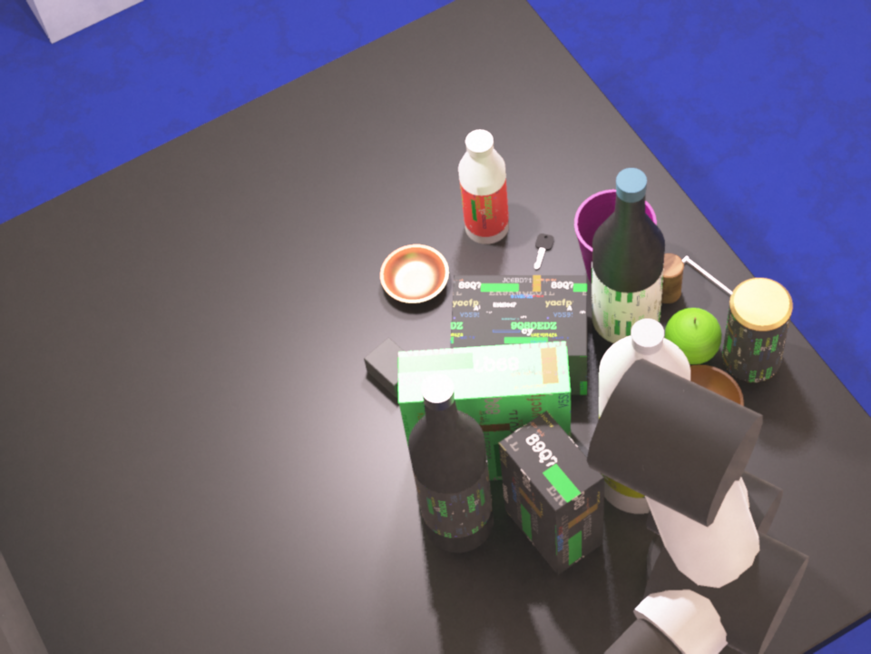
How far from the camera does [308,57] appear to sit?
310.0cm

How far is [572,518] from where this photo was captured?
64.51 inches

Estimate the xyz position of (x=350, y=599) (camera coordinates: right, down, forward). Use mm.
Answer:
(-90, 290, 1743)

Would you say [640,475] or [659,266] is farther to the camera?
[659,266]

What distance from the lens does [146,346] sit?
1.923 metres

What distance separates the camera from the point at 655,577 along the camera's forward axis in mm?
1290

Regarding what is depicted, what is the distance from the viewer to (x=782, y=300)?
174.7cm

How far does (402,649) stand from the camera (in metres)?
1.710

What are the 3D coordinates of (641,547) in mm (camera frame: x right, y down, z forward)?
(219, 234, 1748)

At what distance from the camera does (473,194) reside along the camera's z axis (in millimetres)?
1876

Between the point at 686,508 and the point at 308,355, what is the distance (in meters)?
0.781

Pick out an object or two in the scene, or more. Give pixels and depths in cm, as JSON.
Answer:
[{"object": "bottle", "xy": [450, 470], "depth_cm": 159.6}, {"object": "box", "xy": [552, 491], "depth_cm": 160.8}]

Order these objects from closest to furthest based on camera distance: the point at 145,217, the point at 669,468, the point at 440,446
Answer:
1. the point at 669,468
2. the point at 440,446
3. the point at 145,217

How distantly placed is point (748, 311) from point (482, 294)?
29.2 cm

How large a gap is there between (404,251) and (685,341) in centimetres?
35.6

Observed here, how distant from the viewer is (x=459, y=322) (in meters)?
1.803

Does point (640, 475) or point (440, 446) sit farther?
point (440, 446)

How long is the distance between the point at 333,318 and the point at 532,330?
10.29 inches
